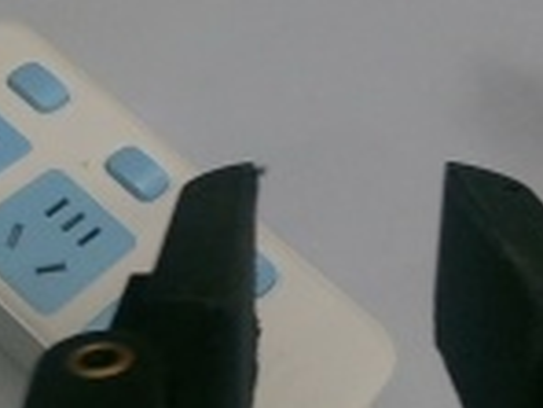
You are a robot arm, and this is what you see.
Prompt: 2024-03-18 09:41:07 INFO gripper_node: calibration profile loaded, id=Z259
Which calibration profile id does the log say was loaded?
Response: Z259

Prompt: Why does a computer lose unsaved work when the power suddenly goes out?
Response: Unsaved work is usually held in RAM, which loses its contents without power.

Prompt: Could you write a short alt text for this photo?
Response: Two dark gripper jaws hang open above a white and blue power strip on a plain grey surface.

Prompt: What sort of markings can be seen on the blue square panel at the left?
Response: It has a group of dark, narrow slots set at different angles.

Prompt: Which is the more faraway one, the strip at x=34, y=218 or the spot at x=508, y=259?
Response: the strip at x=34, y=218

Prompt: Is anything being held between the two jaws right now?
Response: No, nothing is.

